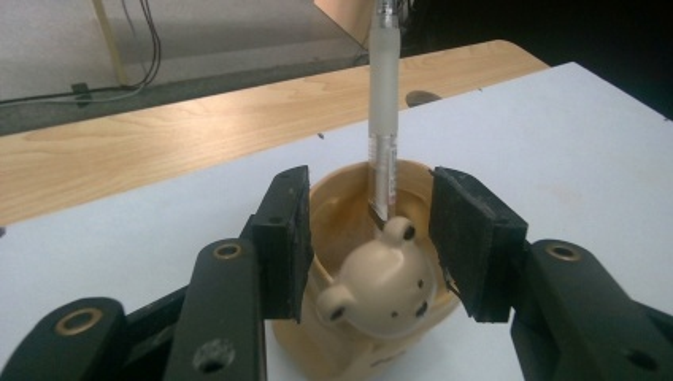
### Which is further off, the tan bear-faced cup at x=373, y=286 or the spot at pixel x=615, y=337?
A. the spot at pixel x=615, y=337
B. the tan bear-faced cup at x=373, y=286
B. the tan bear-faced cup at x=373, y=286

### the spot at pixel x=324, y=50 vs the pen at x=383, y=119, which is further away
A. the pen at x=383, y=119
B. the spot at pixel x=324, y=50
B. the spot at pixel x=324, y=50

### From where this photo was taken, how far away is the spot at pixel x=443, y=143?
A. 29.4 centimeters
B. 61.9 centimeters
A. 29.4 centimeters

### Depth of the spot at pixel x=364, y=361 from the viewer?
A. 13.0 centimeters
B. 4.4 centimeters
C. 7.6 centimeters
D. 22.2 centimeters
A. 13.0 centimeters

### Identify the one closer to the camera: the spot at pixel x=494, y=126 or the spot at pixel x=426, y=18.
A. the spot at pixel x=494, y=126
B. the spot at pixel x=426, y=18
A. the spot at pixel x=494, y=126

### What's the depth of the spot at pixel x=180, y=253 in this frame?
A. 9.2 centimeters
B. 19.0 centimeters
B. 19.0 centimeters

